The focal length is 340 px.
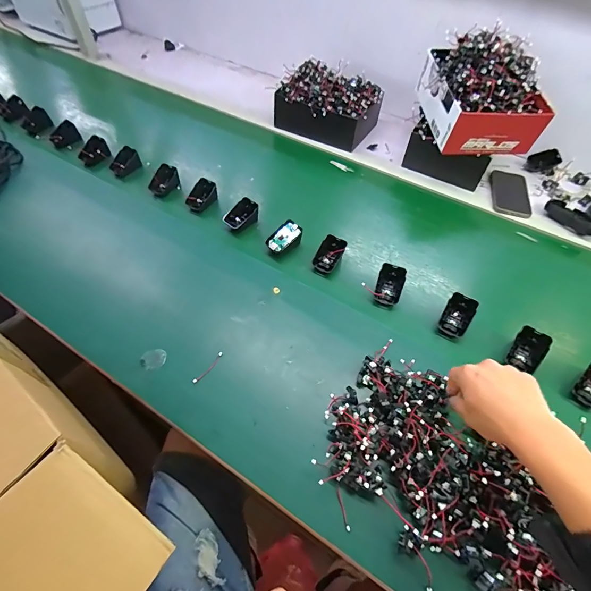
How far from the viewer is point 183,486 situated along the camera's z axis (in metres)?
0.518

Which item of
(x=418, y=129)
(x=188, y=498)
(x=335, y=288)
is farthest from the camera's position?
(x=418, y=129)

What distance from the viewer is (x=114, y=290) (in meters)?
0.576

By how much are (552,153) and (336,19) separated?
970 millimetres

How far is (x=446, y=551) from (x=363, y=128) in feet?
2.735

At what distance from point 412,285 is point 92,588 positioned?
1.938ft

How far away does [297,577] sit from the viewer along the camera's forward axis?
0.589m

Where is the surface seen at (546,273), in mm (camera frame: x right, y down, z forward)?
(698, -60, 949)

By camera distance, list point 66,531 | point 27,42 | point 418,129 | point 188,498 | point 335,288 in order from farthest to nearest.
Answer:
point 27,42, point 418,129, point 335,288, point 188,498, point 66,531

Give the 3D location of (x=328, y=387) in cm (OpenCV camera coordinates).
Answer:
(4.7, 13.3, 49.2)

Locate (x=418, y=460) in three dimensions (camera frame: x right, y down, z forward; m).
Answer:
(0.150, 0.201, 0.415)

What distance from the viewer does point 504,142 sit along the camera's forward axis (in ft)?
2.270

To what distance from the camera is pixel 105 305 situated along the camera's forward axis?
1.869 feet

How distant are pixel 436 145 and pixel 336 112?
0.239 metres

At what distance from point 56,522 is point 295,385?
30.6 centimetres

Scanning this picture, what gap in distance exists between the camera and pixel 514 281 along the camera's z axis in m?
0.982

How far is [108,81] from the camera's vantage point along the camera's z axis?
1.295 meters

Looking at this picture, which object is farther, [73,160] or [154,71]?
[154,71]

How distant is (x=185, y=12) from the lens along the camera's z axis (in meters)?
1.339

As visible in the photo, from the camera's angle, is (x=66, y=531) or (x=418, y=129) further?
(x=418, y=129)

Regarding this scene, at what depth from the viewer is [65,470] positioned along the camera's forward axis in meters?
0.376

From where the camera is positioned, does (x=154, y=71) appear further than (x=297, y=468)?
Yes

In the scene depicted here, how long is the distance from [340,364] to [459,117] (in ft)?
1.712
